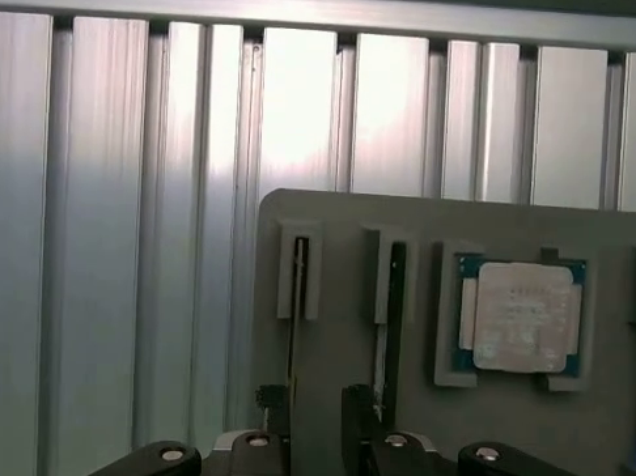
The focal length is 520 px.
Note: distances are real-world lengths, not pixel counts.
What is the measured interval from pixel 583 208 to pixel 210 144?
16.1 centimetres

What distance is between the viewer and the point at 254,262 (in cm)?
21.9

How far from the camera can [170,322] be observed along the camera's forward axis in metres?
0.21

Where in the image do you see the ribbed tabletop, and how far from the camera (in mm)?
(101, 186), 212 mm

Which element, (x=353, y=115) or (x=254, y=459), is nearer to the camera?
(x=254, y=459)

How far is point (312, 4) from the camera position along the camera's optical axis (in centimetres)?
22.0

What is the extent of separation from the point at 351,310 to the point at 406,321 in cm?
2.9

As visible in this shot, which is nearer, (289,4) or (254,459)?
(254,459)

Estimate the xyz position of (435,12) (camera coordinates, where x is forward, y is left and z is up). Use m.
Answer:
(0.227, -0.050, 0.098)

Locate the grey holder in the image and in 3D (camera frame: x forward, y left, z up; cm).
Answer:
(340, 221), at (21.4, -0.9, 0.7)

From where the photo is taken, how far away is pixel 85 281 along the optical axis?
0.21 m

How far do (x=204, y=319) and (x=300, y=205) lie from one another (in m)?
0.06

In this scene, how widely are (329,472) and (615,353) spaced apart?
5.19 inches

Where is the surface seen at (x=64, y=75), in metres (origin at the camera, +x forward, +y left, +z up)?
(0.214, 0.108, 0.070)

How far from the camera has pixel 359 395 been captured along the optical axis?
143mm

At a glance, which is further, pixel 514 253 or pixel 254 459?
pixel 514 253

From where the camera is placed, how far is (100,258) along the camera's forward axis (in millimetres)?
212

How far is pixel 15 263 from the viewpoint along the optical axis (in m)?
0.21

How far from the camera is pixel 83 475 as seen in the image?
211mm
